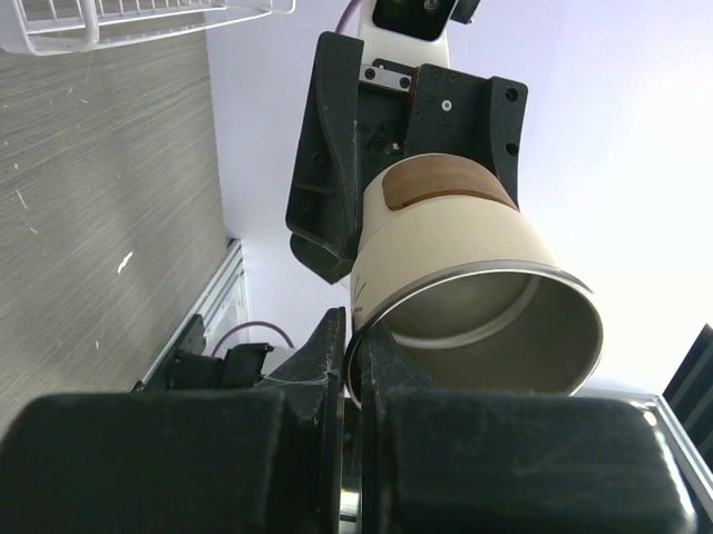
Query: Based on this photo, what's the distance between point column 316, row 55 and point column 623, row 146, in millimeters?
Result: around 660 mm
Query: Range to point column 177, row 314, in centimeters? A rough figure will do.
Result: around 61 cm
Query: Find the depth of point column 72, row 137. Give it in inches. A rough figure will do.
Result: around 15 in
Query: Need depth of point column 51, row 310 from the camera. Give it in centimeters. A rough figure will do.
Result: around 37 cm
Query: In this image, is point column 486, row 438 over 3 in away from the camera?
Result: nope
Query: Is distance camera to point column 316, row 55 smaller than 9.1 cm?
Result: nope
